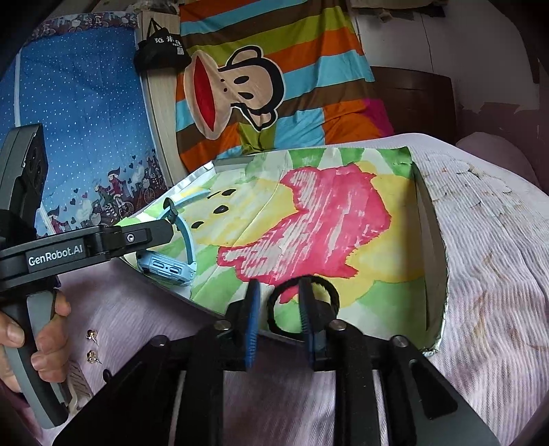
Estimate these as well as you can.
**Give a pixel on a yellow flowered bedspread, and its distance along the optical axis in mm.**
no yellow flowered bedspread in view

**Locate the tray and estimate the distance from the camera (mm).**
(431, 247), 132 millimeters

